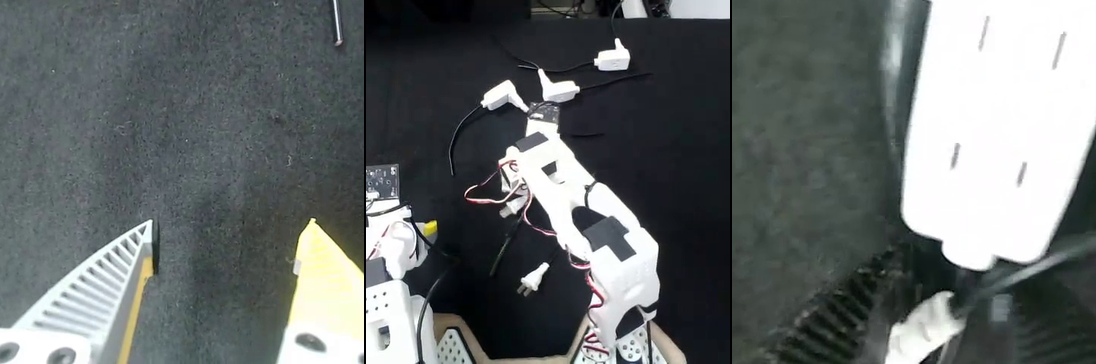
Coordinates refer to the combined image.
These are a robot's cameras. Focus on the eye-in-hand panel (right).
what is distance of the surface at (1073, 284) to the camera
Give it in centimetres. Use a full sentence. The estimated depth of the surface at (1073, 284) from the camera is 12.6 centimetres.
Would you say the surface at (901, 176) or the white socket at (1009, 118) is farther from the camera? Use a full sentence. From the camera's viewpoint, the farther of the surface at (901, 176) and the white socket at (1009, 118) is the surface at (901, 176).
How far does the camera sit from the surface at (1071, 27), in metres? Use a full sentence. In this image, the depth of the surface at (1071, 27) is roughly 0.096 metres.
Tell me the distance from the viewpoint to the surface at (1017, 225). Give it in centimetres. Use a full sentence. The surface at (1017, 225) has a depth from the camera of 11.4 centimetres.
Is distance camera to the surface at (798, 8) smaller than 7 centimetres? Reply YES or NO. NO
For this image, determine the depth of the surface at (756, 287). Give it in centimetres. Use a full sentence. The distance between the lens and the surface at (756, 287) is 14.5 centimetres.
